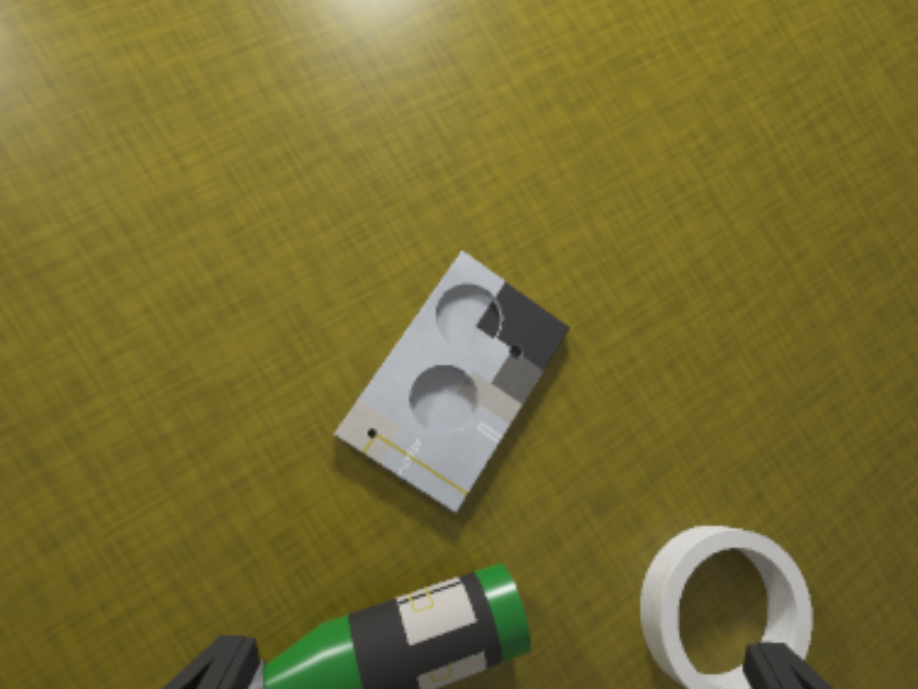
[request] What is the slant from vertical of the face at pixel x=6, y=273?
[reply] 90 degrees
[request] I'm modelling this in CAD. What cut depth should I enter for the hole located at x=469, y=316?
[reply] 0.005m
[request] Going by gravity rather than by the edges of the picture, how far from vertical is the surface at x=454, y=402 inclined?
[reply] 90 degrees
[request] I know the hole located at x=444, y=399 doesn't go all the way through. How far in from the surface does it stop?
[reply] 0.008m
